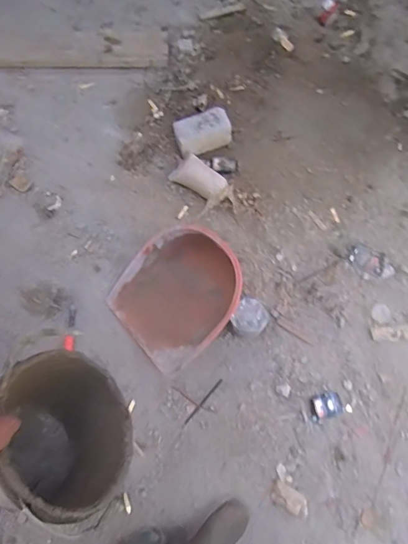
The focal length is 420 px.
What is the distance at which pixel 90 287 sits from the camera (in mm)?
1445

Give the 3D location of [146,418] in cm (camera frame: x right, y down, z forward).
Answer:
(-17.8, 45.2, 129.7)

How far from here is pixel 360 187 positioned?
1.59 meters

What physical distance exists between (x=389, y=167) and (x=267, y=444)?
3.645ft

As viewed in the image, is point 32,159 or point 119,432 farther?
point 32,159

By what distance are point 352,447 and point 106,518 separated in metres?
0.76

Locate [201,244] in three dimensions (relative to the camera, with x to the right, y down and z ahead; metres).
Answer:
(-0.009, -0.090, 1.371)

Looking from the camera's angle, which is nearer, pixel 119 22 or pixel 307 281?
pixel 307 281

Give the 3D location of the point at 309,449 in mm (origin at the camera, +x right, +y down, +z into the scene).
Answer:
(318, 534, 1269)

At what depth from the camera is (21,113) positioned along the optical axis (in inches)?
66.94

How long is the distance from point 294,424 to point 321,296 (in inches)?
17.00

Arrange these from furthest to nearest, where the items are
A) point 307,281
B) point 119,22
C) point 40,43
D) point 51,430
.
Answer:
point 119,22
point 40,43
point 307,281
point 51,430

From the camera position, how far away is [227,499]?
121.1 centimetres

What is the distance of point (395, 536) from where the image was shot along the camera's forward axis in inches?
46.88

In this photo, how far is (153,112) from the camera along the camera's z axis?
67.30 inches

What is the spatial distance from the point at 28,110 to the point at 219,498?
5.223ft

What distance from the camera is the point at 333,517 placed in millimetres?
1212

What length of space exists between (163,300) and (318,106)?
1032 millimetres

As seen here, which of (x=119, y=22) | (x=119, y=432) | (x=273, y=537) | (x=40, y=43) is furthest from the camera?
(x=119, y=22)

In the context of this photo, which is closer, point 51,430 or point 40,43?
point 51,430

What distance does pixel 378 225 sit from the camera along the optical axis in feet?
5.05

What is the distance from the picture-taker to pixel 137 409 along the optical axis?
130.4 cm

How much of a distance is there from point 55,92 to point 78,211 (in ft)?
1.88
